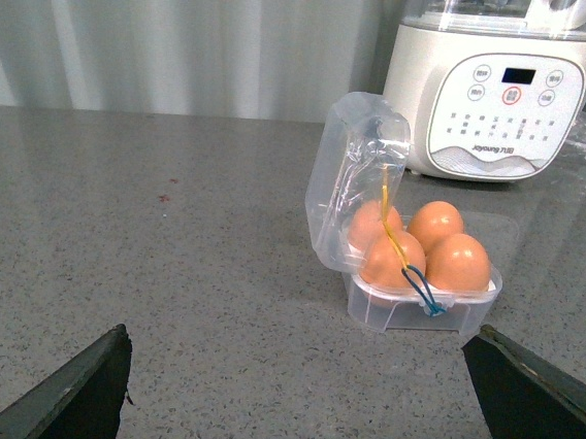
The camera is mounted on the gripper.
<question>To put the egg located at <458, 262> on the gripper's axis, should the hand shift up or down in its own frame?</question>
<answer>Down.</answer>
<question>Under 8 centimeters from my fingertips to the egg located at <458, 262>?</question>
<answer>No.</answer>
